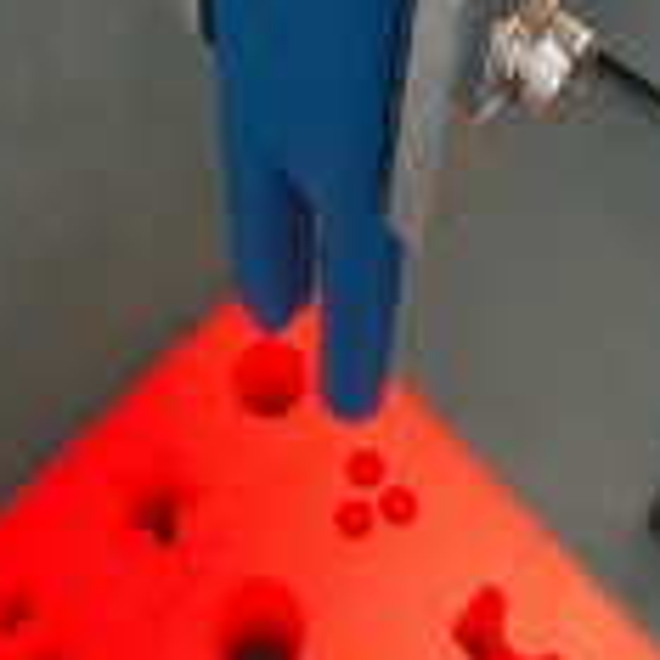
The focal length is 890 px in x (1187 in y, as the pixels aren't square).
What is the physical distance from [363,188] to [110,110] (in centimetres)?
32.9

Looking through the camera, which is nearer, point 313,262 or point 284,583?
point 313,262

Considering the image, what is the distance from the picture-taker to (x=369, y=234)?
0.151 m

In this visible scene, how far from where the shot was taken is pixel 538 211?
556mm

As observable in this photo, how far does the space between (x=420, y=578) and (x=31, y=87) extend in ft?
0.822

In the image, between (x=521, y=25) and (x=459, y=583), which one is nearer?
(x=521, y=25)

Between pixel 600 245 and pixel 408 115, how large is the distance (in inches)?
17.59

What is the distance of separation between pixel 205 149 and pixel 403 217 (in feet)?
1.155

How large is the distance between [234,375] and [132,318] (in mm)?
65

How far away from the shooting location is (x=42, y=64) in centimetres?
42.1

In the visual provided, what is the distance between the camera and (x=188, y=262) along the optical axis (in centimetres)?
47.1

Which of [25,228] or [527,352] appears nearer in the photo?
[25,228]

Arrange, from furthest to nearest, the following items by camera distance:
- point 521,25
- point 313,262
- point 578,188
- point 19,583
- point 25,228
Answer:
point 578,188 > point 25,228 > point 19,583 > point 313,262 > point 521,25

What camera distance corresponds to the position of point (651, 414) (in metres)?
0.487

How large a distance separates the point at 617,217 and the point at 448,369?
146 mm

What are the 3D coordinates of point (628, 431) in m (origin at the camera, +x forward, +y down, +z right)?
(0.481, 0.040, 0.158)

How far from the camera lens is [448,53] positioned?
112 millimetres

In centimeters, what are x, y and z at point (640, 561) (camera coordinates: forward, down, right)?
(44.5, 8.4, 15.1)

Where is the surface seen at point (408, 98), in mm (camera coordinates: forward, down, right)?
(123, -24, 11)

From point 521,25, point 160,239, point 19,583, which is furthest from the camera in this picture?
point 160,239

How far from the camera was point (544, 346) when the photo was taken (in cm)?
50.5

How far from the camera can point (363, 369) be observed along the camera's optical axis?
17.9 cm

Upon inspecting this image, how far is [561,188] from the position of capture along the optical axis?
1.856ft
